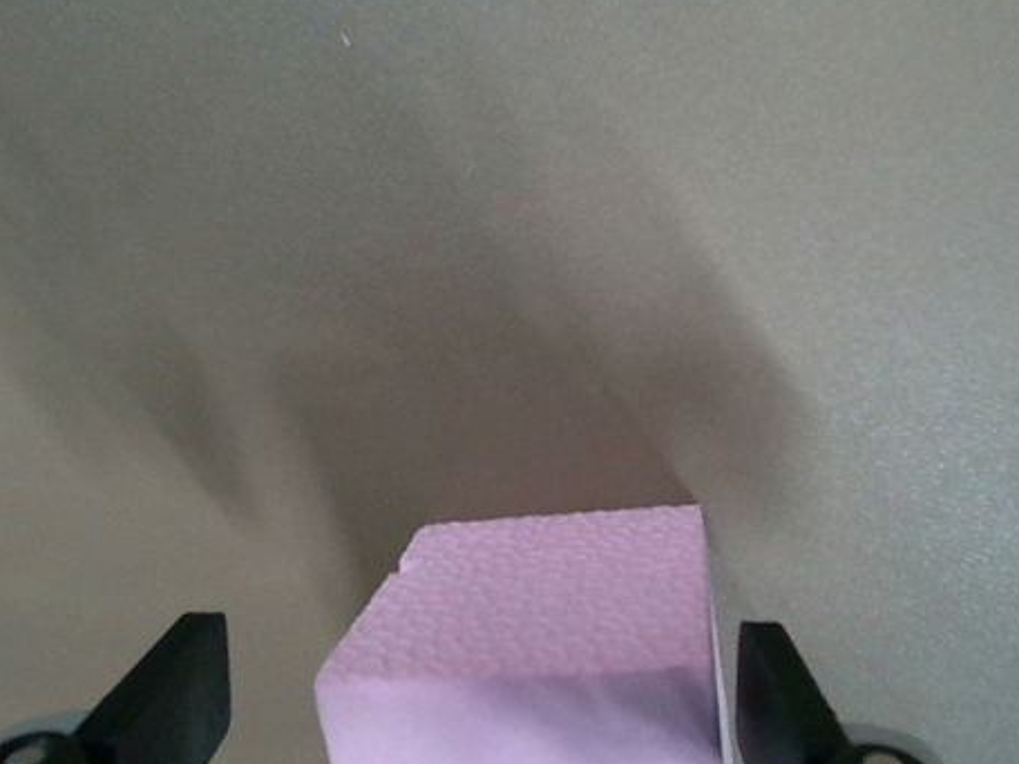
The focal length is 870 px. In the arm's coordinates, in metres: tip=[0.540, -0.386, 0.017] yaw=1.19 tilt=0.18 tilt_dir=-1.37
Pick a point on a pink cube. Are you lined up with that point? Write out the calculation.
Pink cube: pixel (530, 686)
Going straight down, the gripper lands at: (484, 665)
Error right in the picture: about 0.015 m
Error up in the picture: about 0.018 m (measured parallel to the ground, though from here the point appears below the landing spot)
Picture right, in the arm's axes = (cos(yaw), sin(yaw)) = (cos(1.19), sin(1.19)) = (0.372, 0.928)
Picture up, in the arm's axes = (-sin(yaw), cos(yaw)) = (-0.928, 0.372)
Move = error right * picture right + error up * picture up = 0.015 * (0.372, 0.928) + 0.018 * (-0.928, 0.372) = (-0.011, 0.021) m
New position = tip + move = (0.540, -0.386) + (-0.011, 0.021) = (0.529, -0.365) m
Distance to move = sqrt((-0.011)^2 + 0.021^2) = 0.024 m
Lined up (within 0.02 m)? 0.024 >= 0.02, so no
